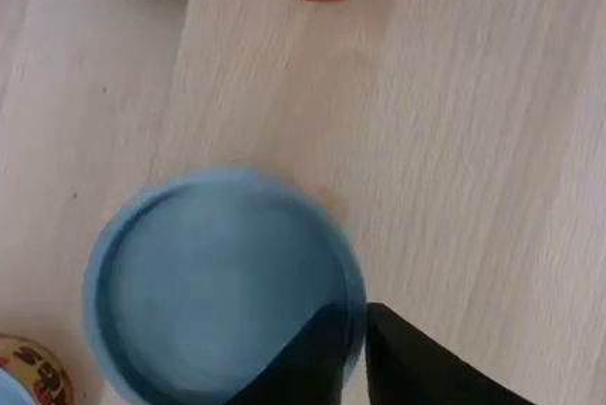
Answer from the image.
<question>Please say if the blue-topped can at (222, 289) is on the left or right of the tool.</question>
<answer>Left</answer>
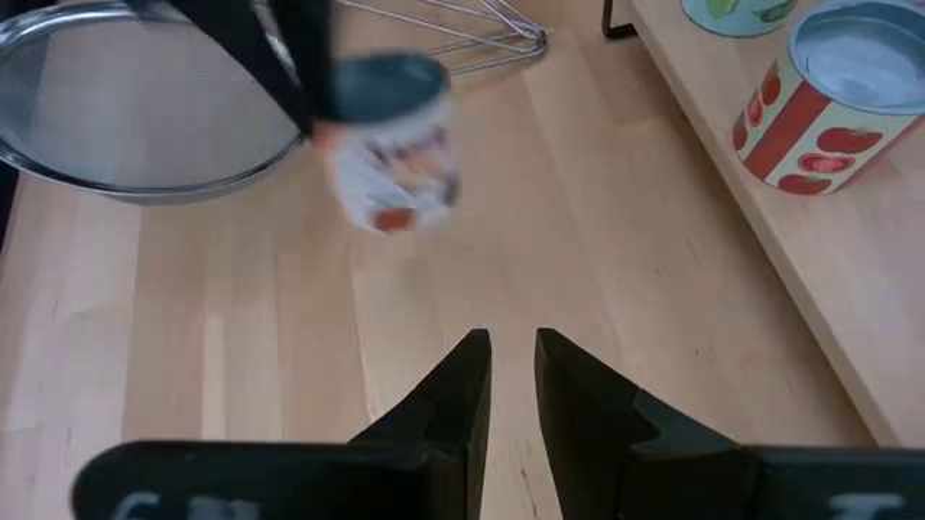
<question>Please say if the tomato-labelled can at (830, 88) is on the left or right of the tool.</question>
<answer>Right</answer>
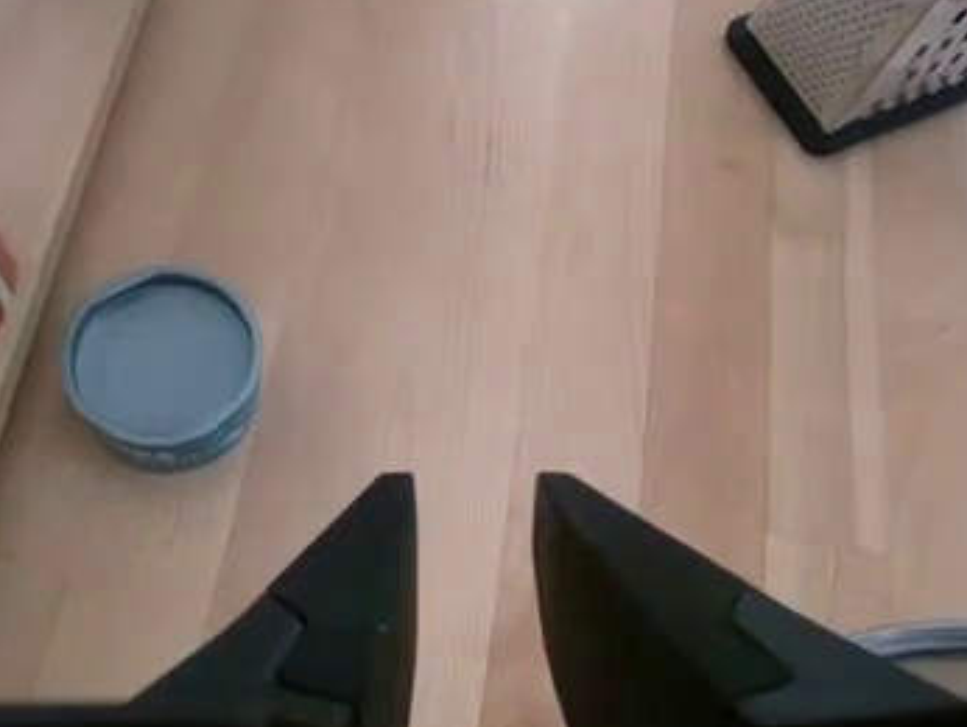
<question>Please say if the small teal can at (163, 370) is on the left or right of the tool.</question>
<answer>Left</answer>
